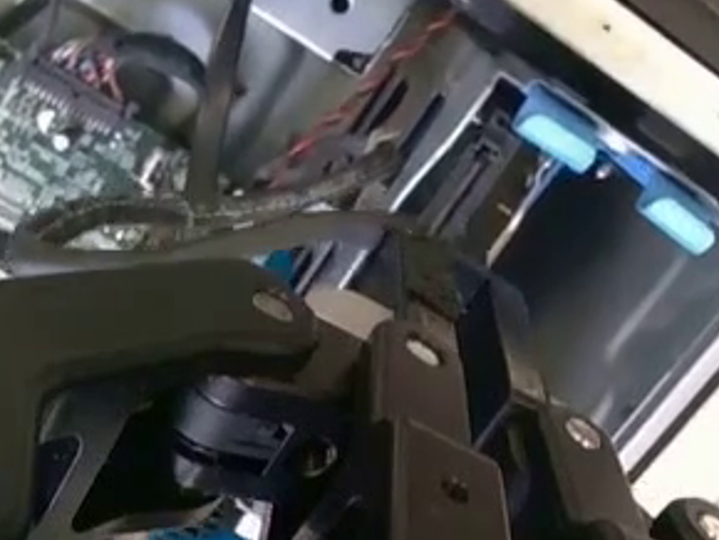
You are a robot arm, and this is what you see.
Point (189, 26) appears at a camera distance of 12.8 inches.
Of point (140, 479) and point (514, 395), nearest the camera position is point (140, 479).
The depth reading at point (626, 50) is 6.8 inches.
